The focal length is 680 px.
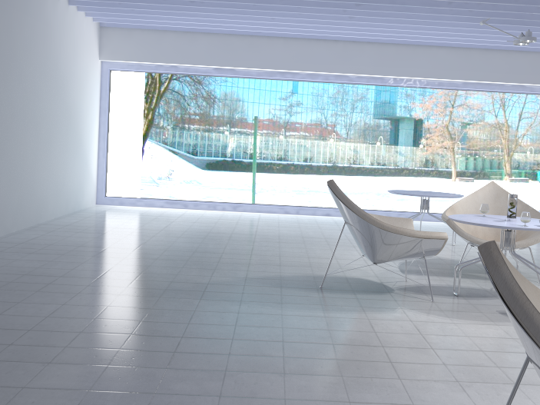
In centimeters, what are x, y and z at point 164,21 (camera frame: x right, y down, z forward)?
(-138, -237, 893)

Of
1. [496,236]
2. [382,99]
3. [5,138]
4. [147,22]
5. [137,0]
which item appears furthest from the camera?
[382,99]

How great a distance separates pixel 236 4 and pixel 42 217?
10.3ft

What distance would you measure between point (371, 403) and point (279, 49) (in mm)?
7279

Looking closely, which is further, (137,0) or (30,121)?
(137,0)

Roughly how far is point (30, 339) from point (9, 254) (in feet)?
7.77

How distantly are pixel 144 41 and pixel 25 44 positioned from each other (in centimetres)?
284

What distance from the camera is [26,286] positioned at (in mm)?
4368

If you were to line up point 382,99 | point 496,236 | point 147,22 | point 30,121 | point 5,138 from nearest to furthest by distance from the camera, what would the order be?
point 496,236 < point 5,138 < point 30,121 < point 147,22 < point 382,99

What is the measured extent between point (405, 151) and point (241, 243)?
5.34 m

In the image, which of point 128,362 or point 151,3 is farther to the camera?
point 151,3

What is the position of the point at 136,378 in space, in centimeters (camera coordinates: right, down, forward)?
(-54, 71, 280)

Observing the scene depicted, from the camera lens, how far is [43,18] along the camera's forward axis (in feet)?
23.3

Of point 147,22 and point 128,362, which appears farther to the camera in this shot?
point 147,22

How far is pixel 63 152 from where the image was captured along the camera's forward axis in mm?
8038

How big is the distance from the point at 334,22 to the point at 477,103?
3952mm

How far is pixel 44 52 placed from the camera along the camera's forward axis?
7.21 meters

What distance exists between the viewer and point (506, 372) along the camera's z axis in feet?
10.1

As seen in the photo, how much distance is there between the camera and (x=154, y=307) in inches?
157

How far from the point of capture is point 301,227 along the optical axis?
8.22 meters

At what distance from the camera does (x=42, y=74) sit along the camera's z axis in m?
7.18

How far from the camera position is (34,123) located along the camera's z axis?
7.02 metres

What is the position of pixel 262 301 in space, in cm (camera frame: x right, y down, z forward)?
(-5, 61, 425)
